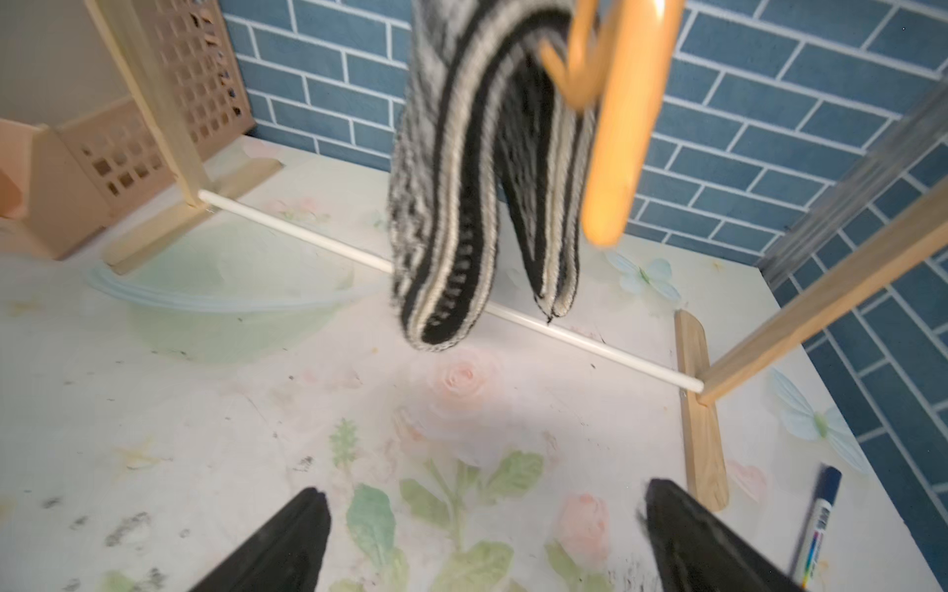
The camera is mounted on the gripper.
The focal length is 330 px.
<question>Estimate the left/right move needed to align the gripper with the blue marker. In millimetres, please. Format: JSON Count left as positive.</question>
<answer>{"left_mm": -348}</answer>
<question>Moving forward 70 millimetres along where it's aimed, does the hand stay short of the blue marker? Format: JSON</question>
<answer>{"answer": true}</answer>
